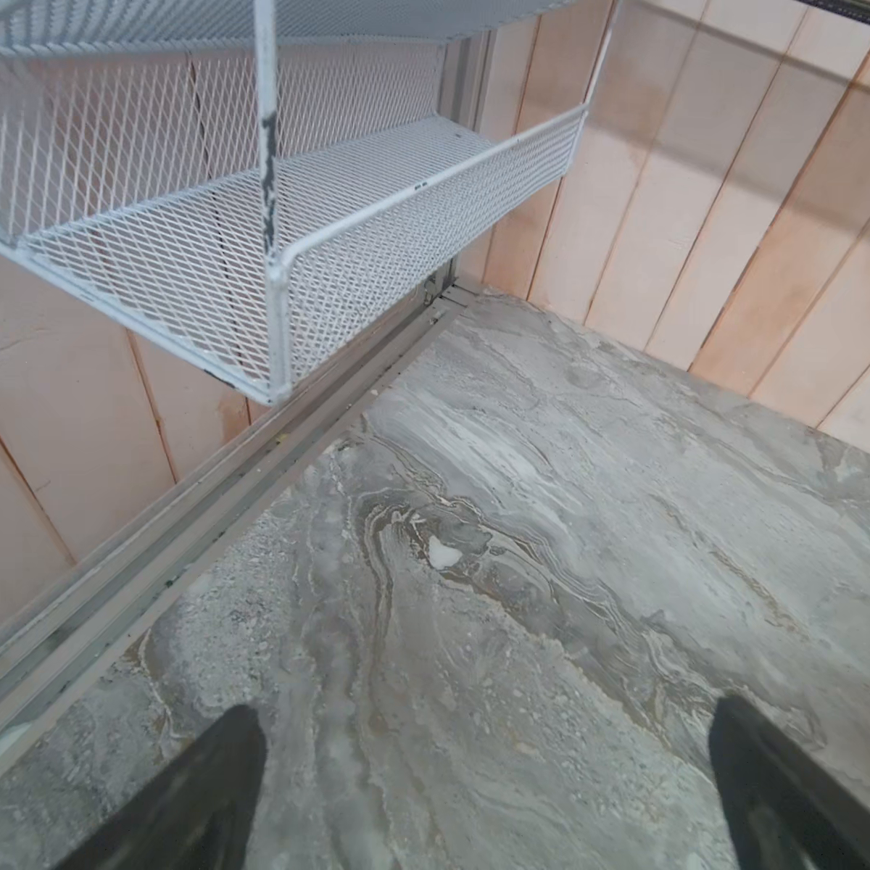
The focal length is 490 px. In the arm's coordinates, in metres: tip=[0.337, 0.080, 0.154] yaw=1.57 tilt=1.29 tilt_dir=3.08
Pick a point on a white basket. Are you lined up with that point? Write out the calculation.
White basket: at (98, 106)
Spot straight below the gripper: (414, 862)
Error right in the image ~ -0.150 m
Error up in the image ~ 0.168 m
Image right, in the arm's axes = (cos(yaw), sin(yaw)) = (cos(1.57), sin(1.57)) = (0.001, 1.000)
Image up, in the arm's axes = (-sin(yaw), cos(yaw)) = (-1.000, 0.001)
Move = error right * image right + error up * image up = -0.150 * (0.001, 1.000) + 0.168 * (-1.000, 0.001) = (-0.168, -0.150) m
Goal = tip + move = (0.337, 0.080) + (-0.168, -0.150) = (0.169, -0.070) m
Distance to move = sqrt((-0.168)**2 + (-0.150)**2) = 0.225 m
Lined up (within 0.02 m)? 0.225 >= 0.02, so no
